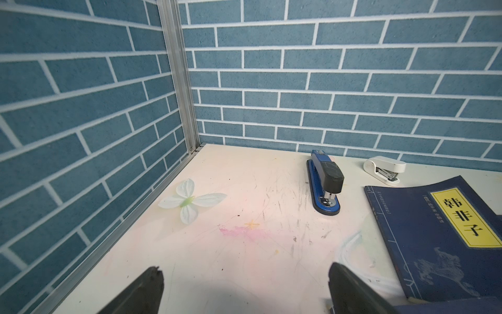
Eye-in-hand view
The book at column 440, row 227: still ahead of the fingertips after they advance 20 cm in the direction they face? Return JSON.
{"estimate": false}
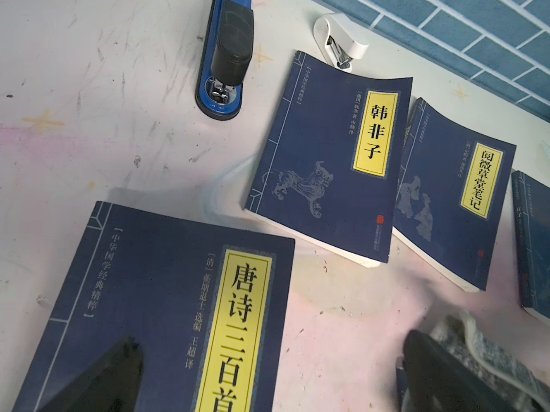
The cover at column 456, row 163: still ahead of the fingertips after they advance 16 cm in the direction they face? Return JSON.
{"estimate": true}
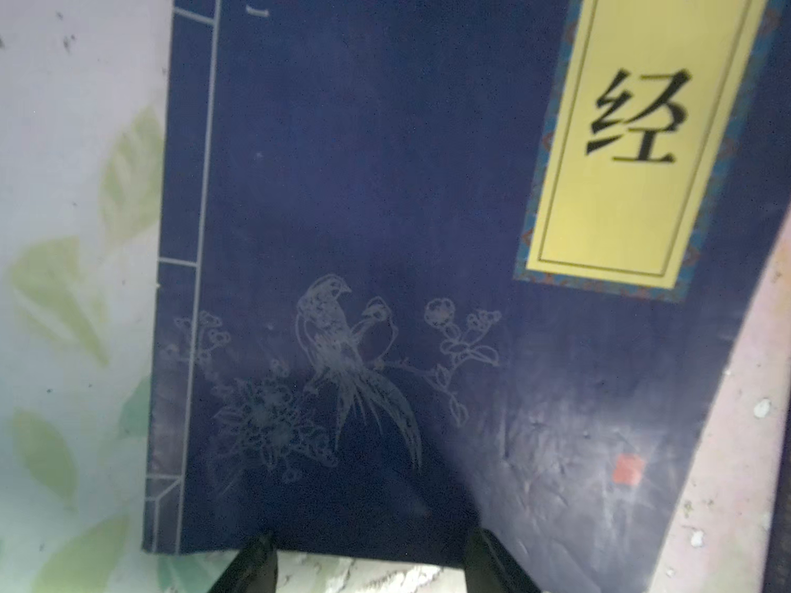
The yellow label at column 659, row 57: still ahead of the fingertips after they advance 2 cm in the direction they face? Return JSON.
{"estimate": true}
